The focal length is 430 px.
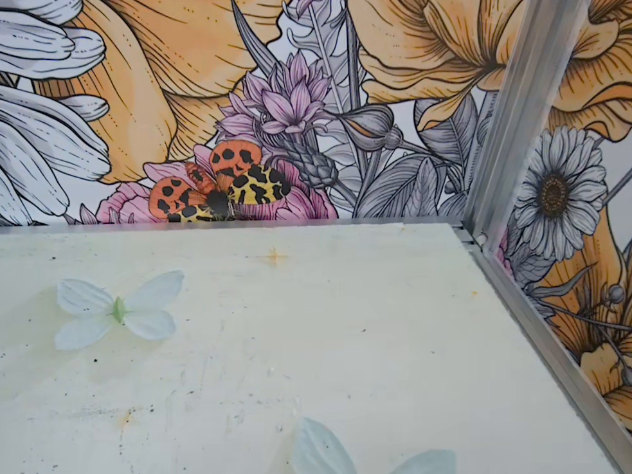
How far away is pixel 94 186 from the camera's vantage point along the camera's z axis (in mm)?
460

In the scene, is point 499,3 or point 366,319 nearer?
point 366,319

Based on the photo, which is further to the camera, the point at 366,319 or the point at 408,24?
the point at 408,24

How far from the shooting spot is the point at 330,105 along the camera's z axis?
0.458 metres

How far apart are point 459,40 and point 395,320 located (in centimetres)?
26.9

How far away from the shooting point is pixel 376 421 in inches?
11.09

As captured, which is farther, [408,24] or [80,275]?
[408,24]

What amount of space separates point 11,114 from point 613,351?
1.886 feet

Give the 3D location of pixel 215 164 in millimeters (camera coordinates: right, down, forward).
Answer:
(-107, -69, 470)

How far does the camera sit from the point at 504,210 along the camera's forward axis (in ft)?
1.664

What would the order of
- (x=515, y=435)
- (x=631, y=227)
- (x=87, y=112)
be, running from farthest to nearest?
(x=87, y=112), (x=631, y=227), (x=515, y=435)

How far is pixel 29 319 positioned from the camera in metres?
0.333

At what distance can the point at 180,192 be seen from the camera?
18.84 inches

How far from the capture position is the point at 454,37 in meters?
0.443

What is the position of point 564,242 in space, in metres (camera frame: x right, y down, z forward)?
(0.243, 0.007, 0.425)

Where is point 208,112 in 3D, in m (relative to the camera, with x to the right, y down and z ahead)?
(-0.107, -0.113, 0.443)

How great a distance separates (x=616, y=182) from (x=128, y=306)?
41.7 cm

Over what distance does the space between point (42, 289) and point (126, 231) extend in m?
0.095

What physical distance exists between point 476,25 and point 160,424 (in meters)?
0.429

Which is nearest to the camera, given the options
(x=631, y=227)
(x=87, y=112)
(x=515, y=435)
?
(x=515, y=435)

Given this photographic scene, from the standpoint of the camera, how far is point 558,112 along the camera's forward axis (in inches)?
17.13

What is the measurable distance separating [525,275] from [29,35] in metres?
0.525

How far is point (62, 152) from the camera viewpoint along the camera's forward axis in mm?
438
